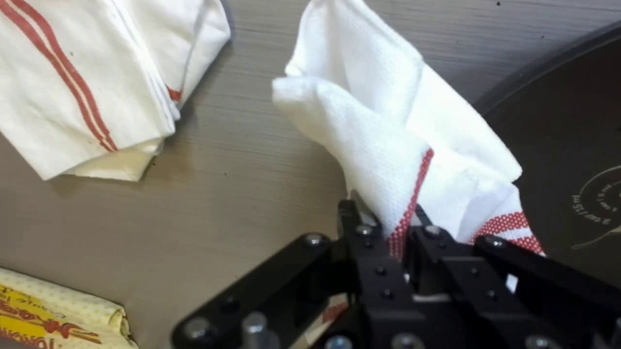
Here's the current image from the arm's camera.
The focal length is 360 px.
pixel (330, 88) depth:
13.9 cm.
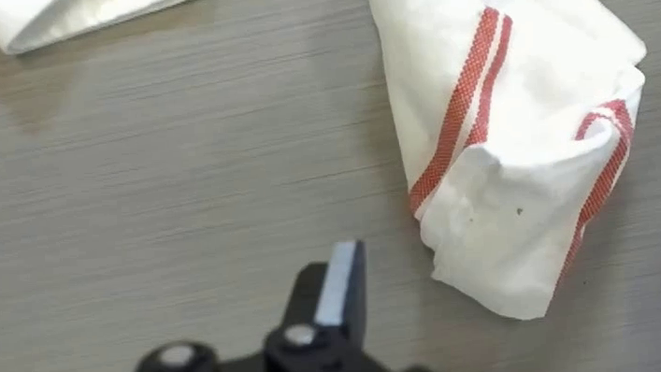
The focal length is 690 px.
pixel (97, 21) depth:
36.4 cm.
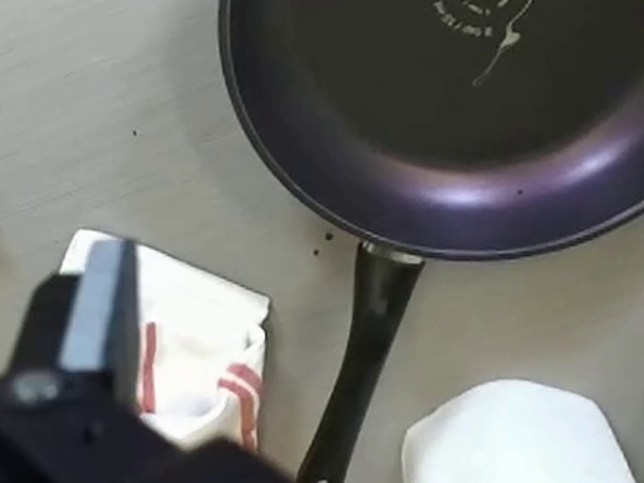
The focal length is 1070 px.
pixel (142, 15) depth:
63.5 cm.
